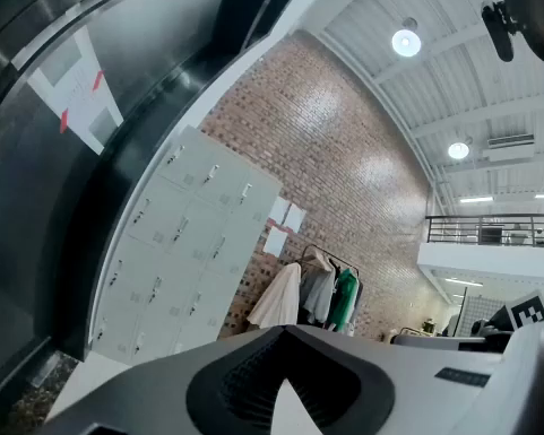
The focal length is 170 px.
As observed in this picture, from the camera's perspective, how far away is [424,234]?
4.045 m

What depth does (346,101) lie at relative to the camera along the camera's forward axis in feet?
8.788

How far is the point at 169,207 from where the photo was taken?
3.528 feet

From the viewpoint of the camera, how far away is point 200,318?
1083 millimetres

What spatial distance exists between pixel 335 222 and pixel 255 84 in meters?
2.095

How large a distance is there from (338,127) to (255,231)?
2283 millimetres

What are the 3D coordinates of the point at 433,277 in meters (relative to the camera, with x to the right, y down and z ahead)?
(5.558, 1.921, 4.163)

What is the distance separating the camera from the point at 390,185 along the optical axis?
310.3cm

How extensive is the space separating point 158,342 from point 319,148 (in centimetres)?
272.0

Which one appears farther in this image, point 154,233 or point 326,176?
point 326,176

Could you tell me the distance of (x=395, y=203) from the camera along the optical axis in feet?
10.335

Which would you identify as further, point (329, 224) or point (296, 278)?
point (329, 224)

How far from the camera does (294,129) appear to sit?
82.59 inches

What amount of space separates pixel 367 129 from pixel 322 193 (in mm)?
1930

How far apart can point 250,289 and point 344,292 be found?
109.6 cm

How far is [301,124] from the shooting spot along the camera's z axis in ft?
7.054

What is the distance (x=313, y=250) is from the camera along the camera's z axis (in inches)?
70.80

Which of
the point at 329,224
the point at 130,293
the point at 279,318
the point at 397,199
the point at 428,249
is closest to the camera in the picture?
the point at 130,293

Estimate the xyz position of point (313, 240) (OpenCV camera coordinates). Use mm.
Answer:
(528, 282, 2094)

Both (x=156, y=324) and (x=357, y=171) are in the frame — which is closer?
(x=156, y=324)

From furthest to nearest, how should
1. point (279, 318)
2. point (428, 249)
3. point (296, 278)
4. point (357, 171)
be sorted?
1. point (428, 249)
2. point (357, 171)
3. point (296, 278)
4. point (279, 318)

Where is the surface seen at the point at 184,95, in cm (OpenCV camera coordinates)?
(-58.8, -83.0, 98.4)

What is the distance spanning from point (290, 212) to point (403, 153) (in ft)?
12.820
